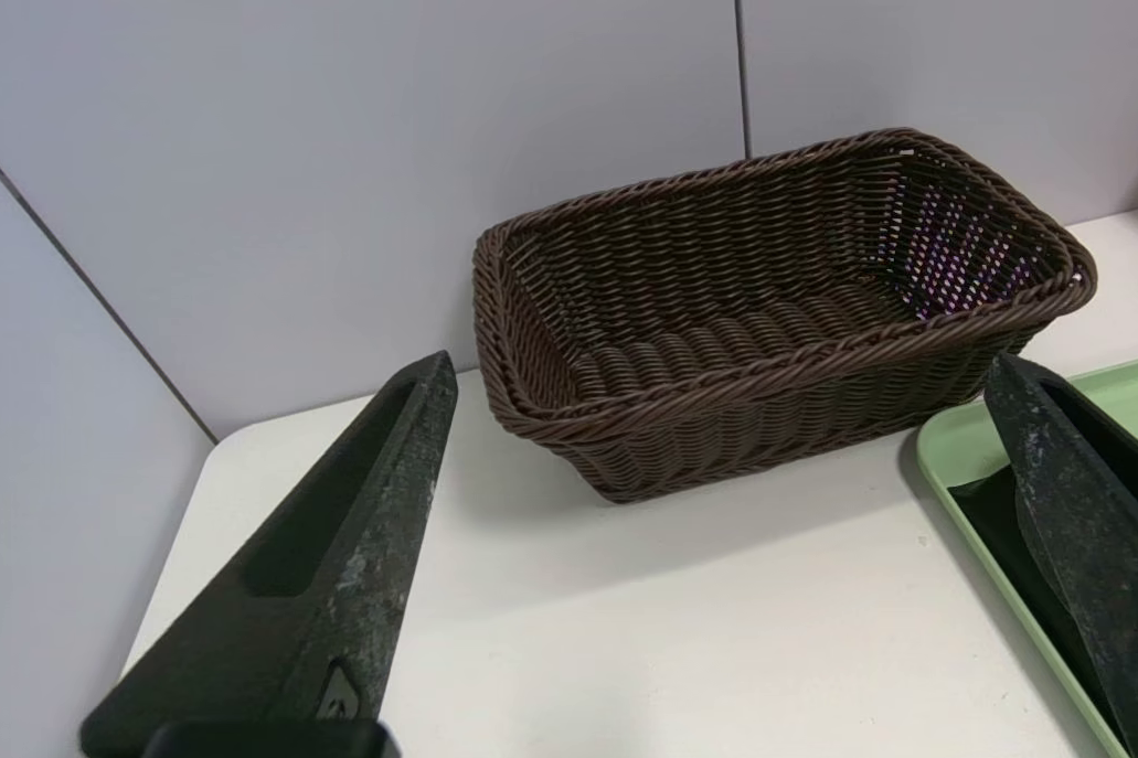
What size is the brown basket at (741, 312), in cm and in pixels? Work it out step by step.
Actual size: about 29.6 cm
Opposite edges: (483, 379), (1070, 236)
Size in the image = sqrt((1070 - 483)^2 + (379 - 236)^2) = 604 px
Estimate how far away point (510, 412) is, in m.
0.316
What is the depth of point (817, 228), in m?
0.479
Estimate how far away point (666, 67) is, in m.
0.408
